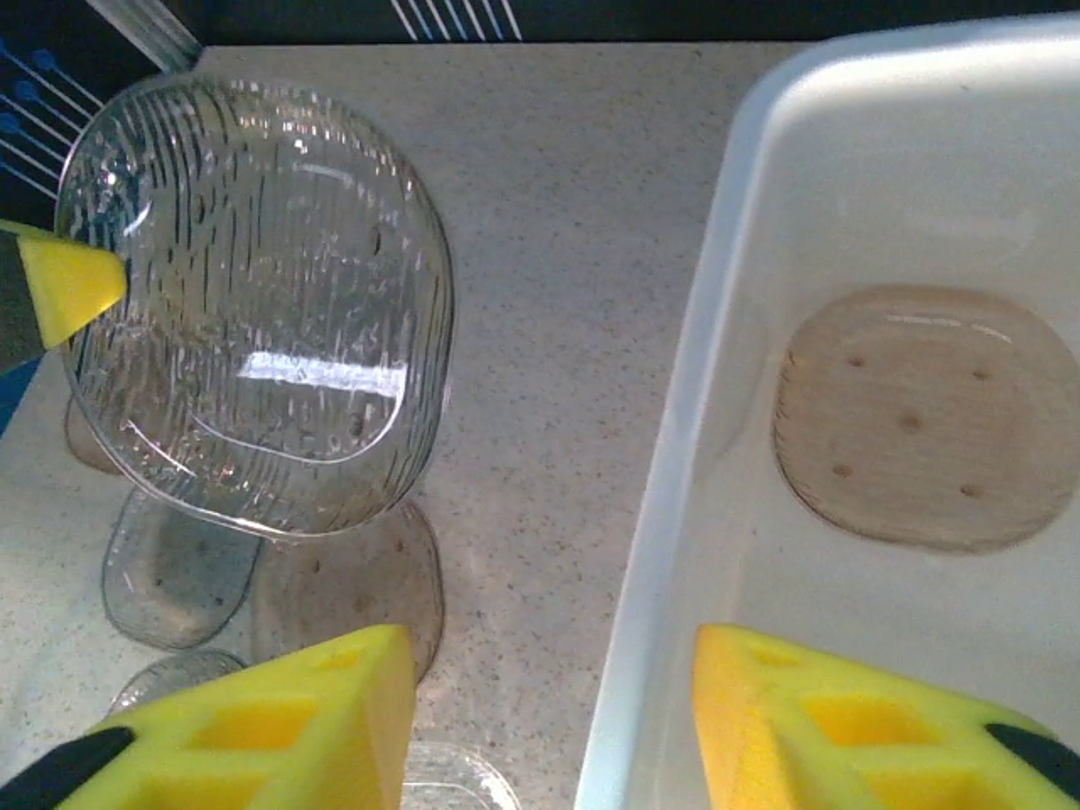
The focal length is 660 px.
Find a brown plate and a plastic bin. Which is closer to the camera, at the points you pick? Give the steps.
Brown plate: at (925, 419), depth: about 35.6 cm
Plastic bin: at (675, 507), depth: about 21.8 cm
Depths: 21.8 < 35.6
Closer to the camera: plastic bin
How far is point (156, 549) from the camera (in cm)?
51.1
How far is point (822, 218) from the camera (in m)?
0.322
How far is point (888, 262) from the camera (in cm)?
35.2
